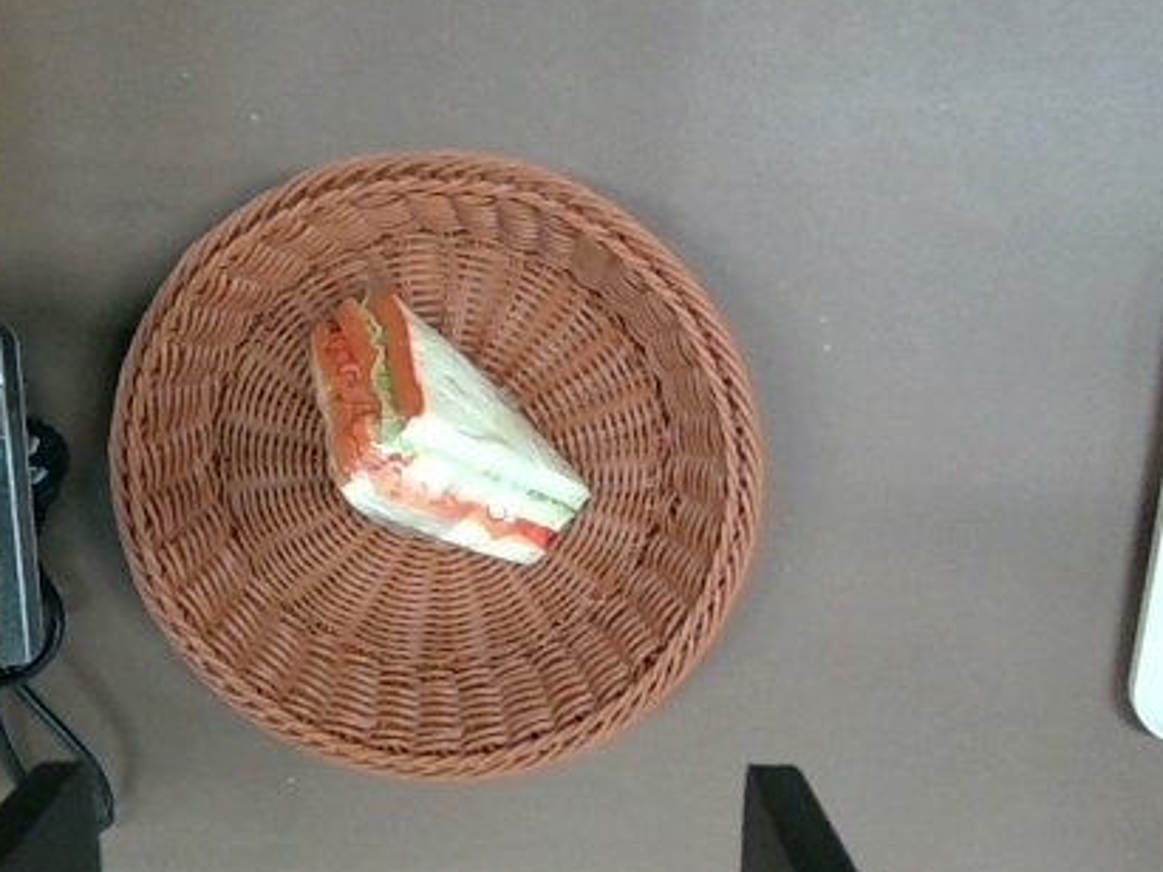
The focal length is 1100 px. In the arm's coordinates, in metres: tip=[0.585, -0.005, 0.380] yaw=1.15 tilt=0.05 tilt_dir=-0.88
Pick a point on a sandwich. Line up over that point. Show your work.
Sandwich: pixel (440, 440)
Going straight down, the gripper lands at: (495, 392)
Offset right in the picture ≈ -0.019 m
Offset up in the picture ≈ -0.005 m
Picture right, in the arm's axes = (cos(yaw), sin(yaw)) = (cos(1.15), sin(1.15)) = (0.408, 0.913)
Picture up, in the arm's axes = (-sin(yaw), cos(yaw)) = (-0.913, 0.408)
Move = offset right × picture right + offset up × picture up = -0.019 × (0.408, 0.913) + (-0.005) × (-0.913, 0.408) = (-0.003, -0.019) m
Goal = tip + move = (0.585, -0.005) + (-0.003, -0.019) = (0.582, -0.024) m
Distance to move = √((-0.003)² + (-0.019)²) = 0.019 m
Lined up already (within 0.02 m)? 0.019 < 0.02, so yes
